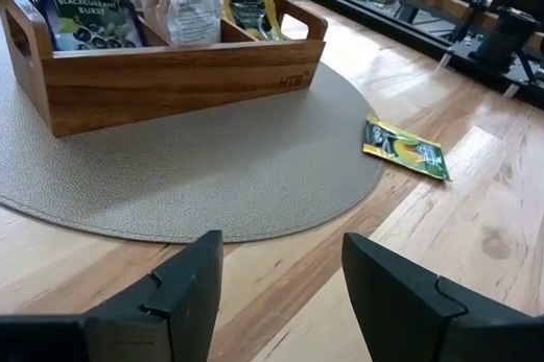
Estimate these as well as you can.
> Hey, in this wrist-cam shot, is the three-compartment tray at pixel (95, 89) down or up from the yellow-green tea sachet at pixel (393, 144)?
Up.
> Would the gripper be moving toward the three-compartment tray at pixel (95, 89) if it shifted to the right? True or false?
False.
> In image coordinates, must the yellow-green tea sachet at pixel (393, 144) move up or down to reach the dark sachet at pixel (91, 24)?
Up.
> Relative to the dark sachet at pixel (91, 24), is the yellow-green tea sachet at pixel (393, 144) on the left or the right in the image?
Right.
